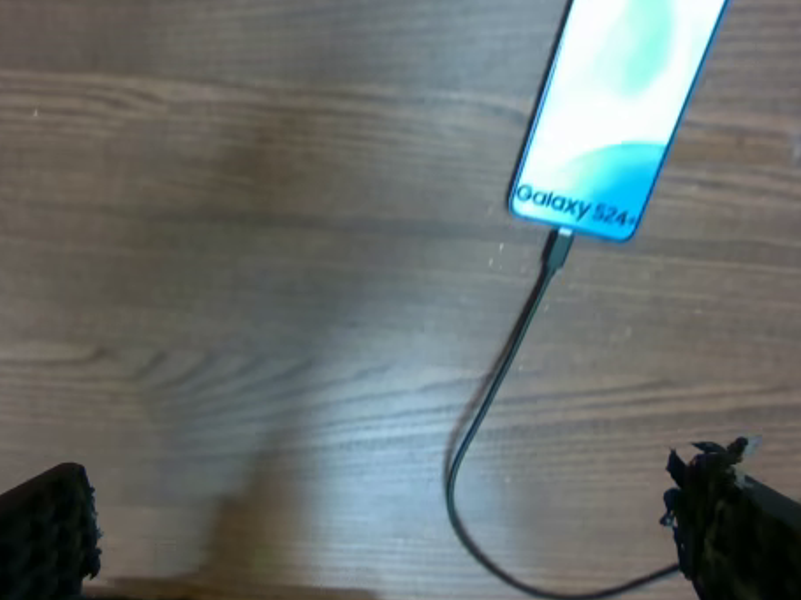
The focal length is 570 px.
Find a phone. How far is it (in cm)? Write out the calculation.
Position in the image: (643, 18)
Edge pixels: (549, 70), (682, 113)
Size in pixels = √((682 - 549)² + (113 - 70)²) = 140 px
Real size ≈ 7.5 cm
Distance from the camera = focal length × real size / size in pixels = 570 × 7.5 / 140 = 30.5 cm
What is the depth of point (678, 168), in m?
0.321
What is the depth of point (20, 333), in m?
0.359
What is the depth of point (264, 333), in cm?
35.6
